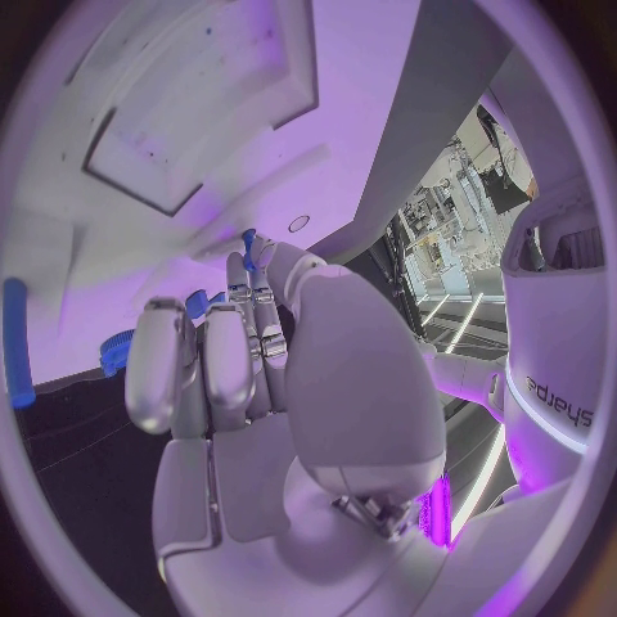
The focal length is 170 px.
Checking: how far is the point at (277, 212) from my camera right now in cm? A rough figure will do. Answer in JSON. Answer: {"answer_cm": 12}
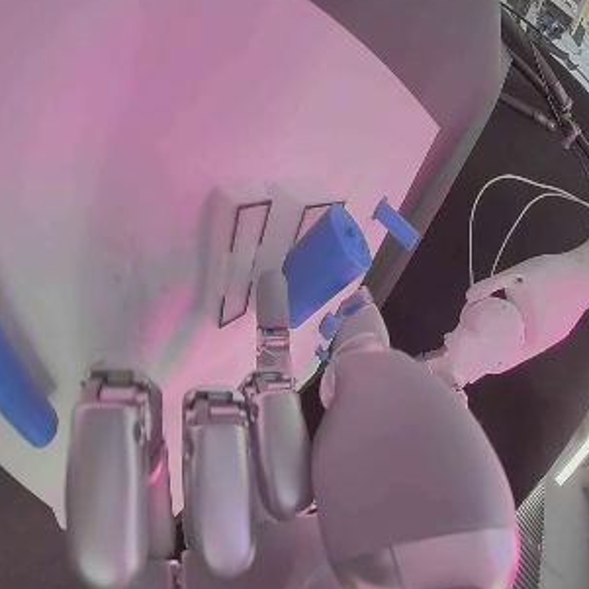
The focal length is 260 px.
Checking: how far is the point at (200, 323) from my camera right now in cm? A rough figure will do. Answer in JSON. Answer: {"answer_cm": 13}
